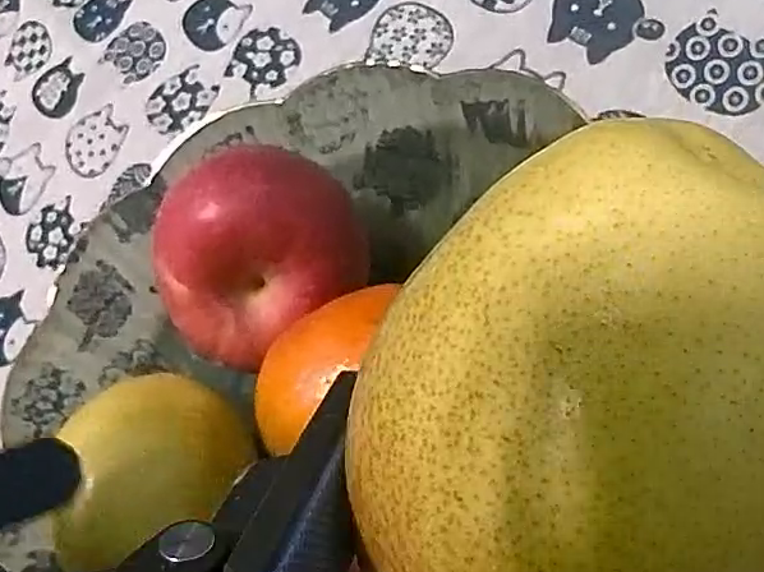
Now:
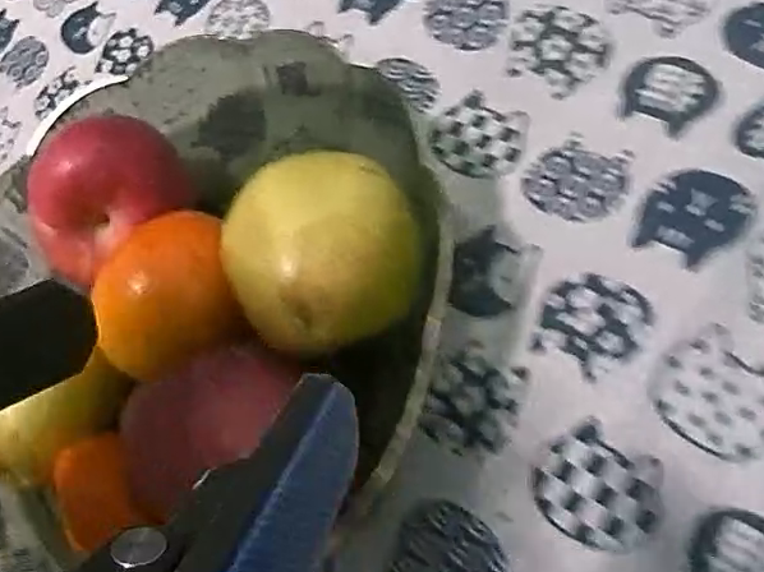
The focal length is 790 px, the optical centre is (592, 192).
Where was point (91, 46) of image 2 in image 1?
[220, 43]
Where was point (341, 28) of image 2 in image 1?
[551, 63]
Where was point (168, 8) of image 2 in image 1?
[319, 7]
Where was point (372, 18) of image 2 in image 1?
[593, 55]
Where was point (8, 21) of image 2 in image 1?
[117, 0]
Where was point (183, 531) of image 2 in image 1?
on the gripper
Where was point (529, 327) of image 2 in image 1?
out of view
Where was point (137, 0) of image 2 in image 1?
out of view
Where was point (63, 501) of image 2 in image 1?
out of view
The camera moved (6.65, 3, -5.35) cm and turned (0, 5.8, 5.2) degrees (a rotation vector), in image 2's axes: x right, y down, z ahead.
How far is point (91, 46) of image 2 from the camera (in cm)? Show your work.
Same point in image 1: (220, 43)
Lens distortion: too large to triangulate
Depth by eye ≈ 38.1 cm
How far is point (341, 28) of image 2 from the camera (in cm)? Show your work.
Same point in image 1: (551, 63)
Lens distortion: too large to triangulate
Depth by eye ≈ 35.1 cm
